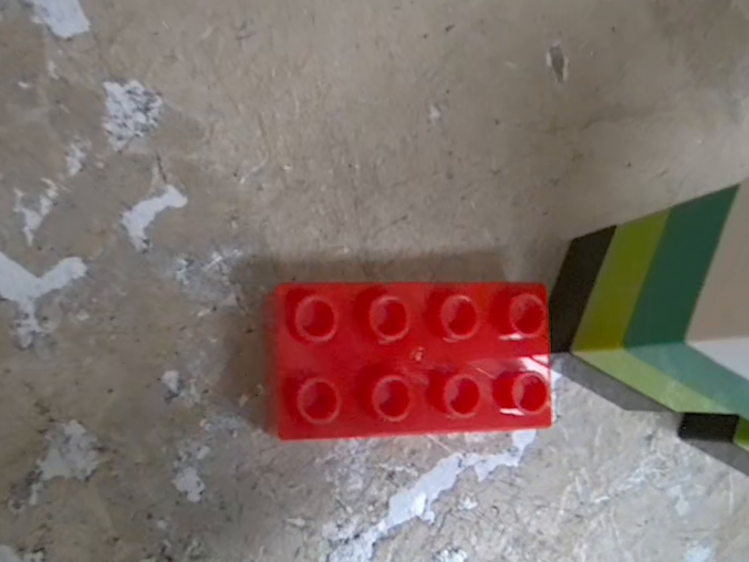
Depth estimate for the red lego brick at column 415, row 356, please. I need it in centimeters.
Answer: I'd say 16.5 cm.
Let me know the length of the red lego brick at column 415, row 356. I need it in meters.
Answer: I'd guess 0.063 m.
